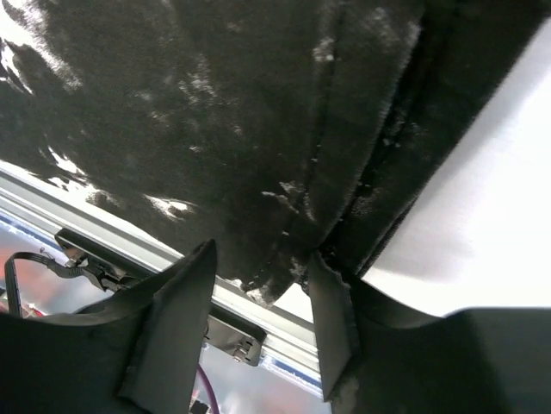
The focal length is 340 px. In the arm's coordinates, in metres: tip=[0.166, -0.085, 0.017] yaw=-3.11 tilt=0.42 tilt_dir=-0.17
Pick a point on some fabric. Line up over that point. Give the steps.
Fabric: pixel (276, 129)
Spot straight below the gripper: (261, 249)
Offset right in the picture ≈ 0.008 m
Offset up in the picture ≈ 0.066 m
Picture right, in the arm's axes = (cos(yaw), sin(yaw)) = (cos(-3.11), sin(-3.11)) = (-1.000, -0.032)
Picture up, in the arm's axes = (-sin(yaw), cos(yaw)) = (0.032, -1.000)
Move = offset right × picture right + offset up × picture up = 0.008 × (-1.000, -0.032) + 0.066 × (0.032, -1.000) = (-0.006, -0.066) m
New position = tip + move = (0.166, -0.085) + (-0.006, -0.066) = (0.160, -0.151) m
Length of the move = √((-0.006)² + (-0.066)²) = 0.066 m
Lined up to begin with (within 0.02 m)? 0.066 ≥ 0.02, so no
